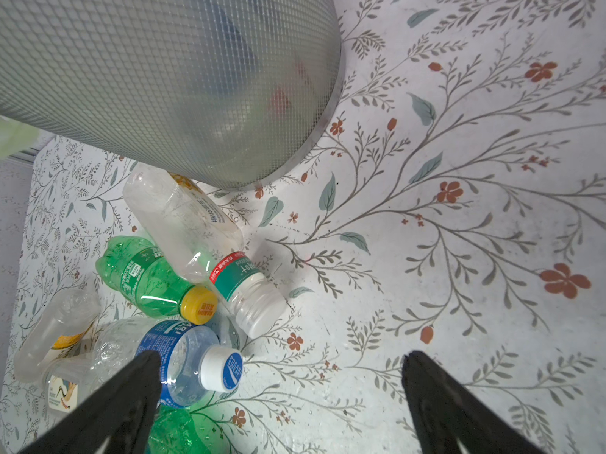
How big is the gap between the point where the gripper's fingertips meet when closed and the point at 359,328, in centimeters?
12.0

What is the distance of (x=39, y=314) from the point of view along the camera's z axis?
17.46 inches

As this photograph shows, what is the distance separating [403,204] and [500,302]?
0.271ft

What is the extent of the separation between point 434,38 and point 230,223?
0.23 metres

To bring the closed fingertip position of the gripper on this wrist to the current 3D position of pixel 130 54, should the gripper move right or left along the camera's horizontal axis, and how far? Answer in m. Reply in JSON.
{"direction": "left", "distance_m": 0.072}

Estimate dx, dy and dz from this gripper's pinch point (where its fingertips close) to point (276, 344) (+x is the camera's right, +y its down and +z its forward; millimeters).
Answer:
(-16, 50, 133)

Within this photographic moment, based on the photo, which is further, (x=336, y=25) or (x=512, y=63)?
(x=336, y=25)

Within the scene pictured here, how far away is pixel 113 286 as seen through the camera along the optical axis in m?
0.26

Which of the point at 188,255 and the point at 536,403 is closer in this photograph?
the point at 536,403

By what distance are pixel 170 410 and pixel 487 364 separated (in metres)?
0.27

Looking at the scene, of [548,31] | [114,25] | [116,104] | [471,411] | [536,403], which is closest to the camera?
[471,411]

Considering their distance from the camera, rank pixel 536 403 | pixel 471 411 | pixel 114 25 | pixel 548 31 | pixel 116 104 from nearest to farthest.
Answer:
pixel 471 411 → pixel 114 25 → pixel 116 104 → pixel 536 403 → pixel 548 31

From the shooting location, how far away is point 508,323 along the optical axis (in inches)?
6.53

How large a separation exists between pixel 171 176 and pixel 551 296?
301 mm

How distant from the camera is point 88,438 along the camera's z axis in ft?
0.19

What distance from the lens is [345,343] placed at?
20.4 cm

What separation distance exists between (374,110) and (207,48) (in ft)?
0.48

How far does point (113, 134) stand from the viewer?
0.15 meters

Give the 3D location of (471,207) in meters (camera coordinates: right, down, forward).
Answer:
(0.114, -0.013, 0.183)

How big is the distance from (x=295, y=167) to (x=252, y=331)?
0.477 feet

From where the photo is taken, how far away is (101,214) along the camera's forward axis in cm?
40.0

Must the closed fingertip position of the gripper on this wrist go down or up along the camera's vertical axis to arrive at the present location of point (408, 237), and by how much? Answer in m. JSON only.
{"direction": "up", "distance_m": 0.041}

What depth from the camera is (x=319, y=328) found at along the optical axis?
0.21 metres

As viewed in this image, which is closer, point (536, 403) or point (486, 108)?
point (536, 403)

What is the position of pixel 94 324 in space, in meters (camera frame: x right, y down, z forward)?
(-0.317, 0.138, 0.363)

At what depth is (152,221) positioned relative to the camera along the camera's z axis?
0.768 ft

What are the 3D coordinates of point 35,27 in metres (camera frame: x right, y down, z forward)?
(-0.100, -0.070, 0.085)
